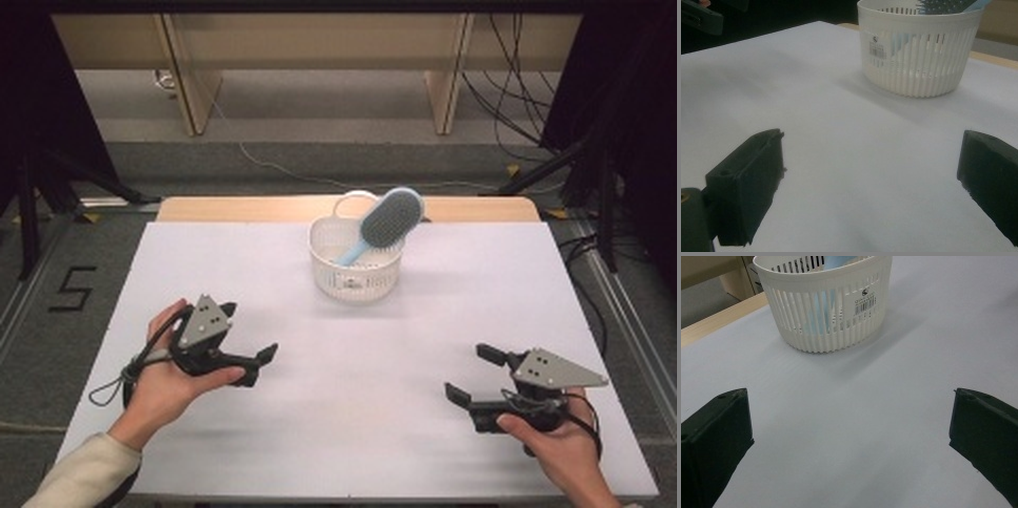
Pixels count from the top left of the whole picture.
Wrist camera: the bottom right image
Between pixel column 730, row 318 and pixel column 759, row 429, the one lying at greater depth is pixel column 730, row 318.
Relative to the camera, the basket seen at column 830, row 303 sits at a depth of 22.7 cm.
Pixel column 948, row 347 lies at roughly 28.8 cm from the camera.
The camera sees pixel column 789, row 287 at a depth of 21.7 cm.
